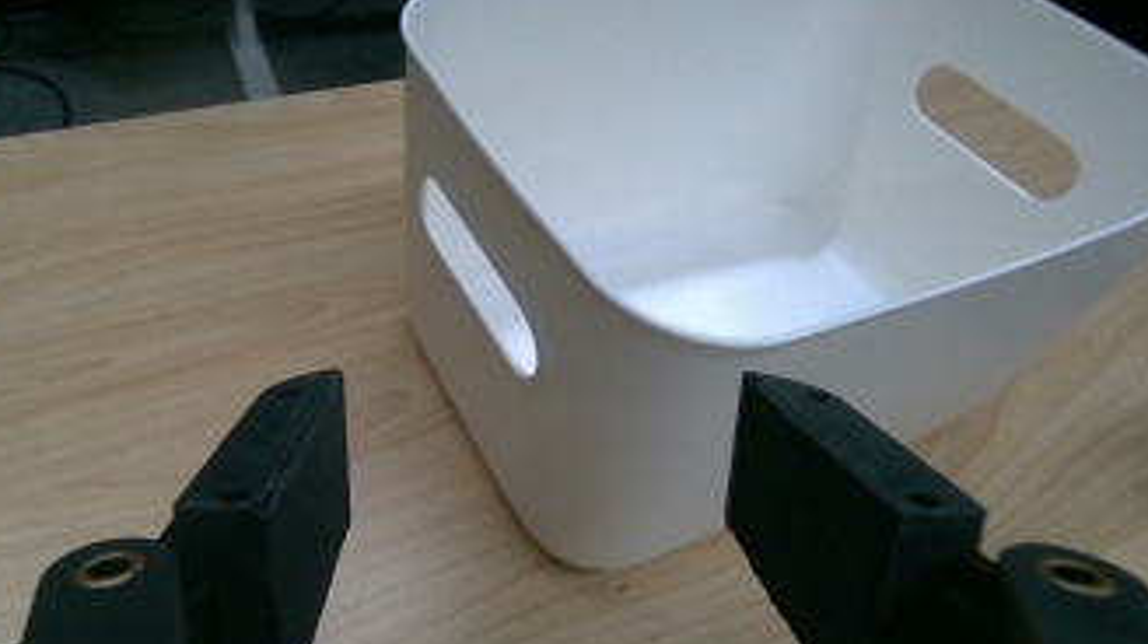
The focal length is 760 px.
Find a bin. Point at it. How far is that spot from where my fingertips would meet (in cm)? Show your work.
Where the fingertips would meet: at (538, 429), depth: about 11.2 cm
Bin: at (638, 439), depth: about 20.9 cm
Forward = object depth - fingertip depth = 20.9 - 11.2 = 9.7 cm
Right of the fingertips: about 3.7 cm
Down from the fingertips: about 0.9 cm
Distance = sqrt(forward^2 + right^2 + down^2) = sqrt(9.7^2 + 3.7^2 + 0.9^2) = 10.4 cm
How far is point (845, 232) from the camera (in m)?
0.40
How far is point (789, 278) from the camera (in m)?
0.40
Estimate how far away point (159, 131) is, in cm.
42.8
